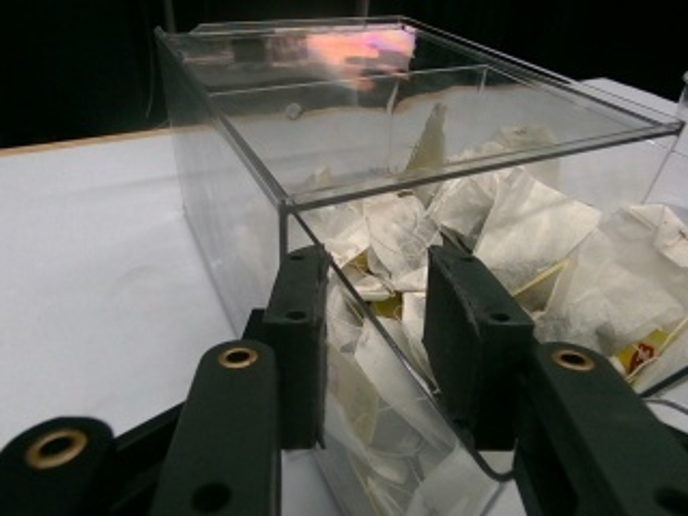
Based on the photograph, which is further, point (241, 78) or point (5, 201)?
point (5, 201)

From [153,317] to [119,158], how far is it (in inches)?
7.27

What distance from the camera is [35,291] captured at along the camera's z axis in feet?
0.770

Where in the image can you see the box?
(228, 162)

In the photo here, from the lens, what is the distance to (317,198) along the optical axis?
93 mm

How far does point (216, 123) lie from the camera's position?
0.153 metres

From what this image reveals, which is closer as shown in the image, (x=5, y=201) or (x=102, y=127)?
(x=5, y=201)

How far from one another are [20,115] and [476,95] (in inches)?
74.21

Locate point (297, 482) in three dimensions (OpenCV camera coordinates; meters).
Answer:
(-0.017, 0.082, 0.169)

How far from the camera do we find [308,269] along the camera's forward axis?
9.3cm

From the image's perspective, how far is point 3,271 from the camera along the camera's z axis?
243 millimetres

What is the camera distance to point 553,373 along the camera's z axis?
0.067 metres

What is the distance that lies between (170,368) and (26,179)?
215 millimetres

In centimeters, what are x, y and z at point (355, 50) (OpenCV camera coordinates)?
(0.7, -12.6, 28.2)

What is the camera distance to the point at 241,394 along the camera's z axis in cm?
6.1

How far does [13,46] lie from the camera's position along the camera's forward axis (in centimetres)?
147.5

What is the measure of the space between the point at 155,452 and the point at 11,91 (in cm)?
198.1
